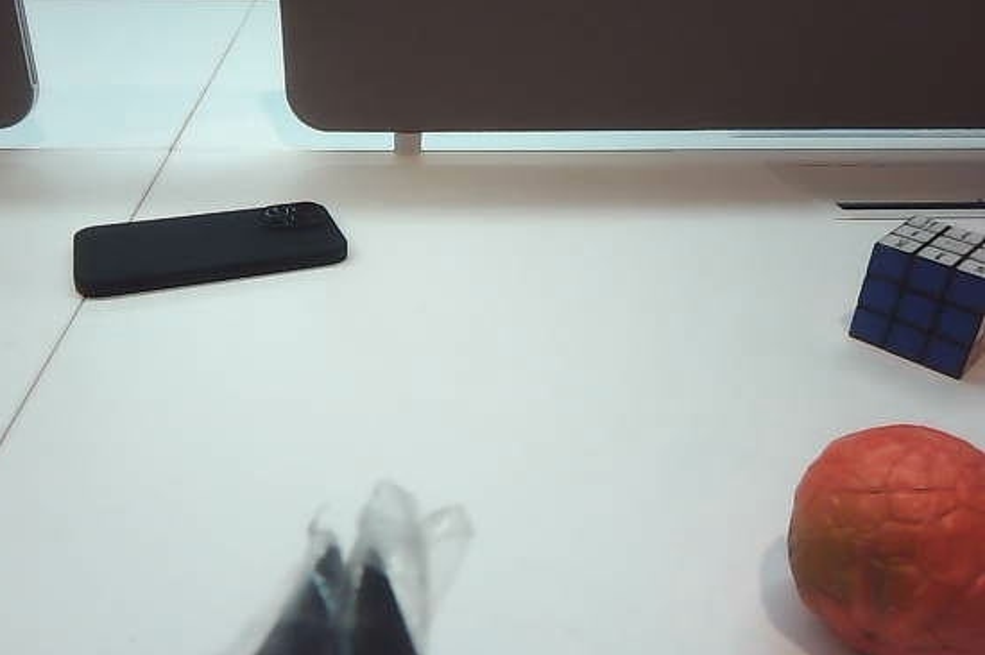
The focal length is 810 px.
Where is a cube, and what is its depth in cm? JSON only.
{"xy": [923, 292], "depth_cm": 41.8}
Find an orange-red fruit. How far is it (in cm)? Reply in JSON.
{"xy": [894, 548], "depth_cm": 23.9}
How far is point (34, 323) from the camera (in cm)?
44.7
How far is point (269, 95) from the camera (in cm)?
84.7
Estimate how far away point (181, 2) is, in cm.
128.6
